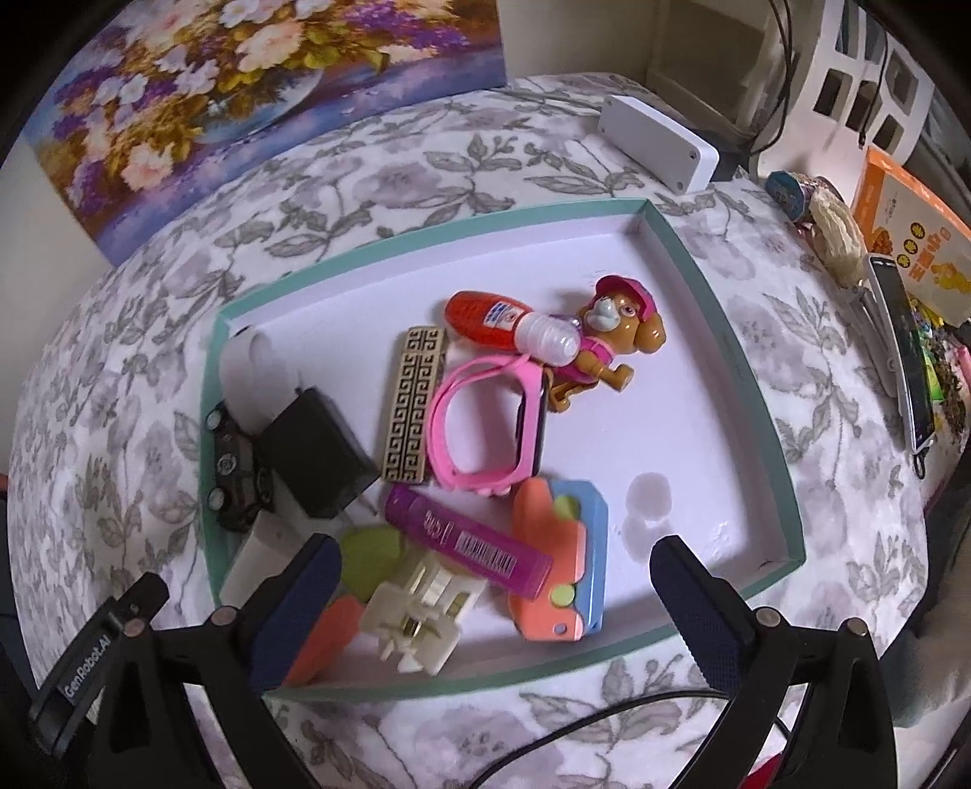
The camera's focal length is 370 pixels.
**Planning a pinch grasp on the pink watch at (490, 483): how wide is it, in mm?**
Close to 49 mm.

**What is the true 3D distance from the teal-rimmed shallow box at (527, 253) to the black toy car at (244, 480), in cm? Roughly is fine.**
My estimate is 21 cm.

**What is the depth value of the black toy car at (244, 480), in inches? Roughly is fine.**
6 in or so.

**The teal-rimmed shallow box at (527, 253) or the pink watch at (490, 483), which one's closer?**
The pink watch, it seems.

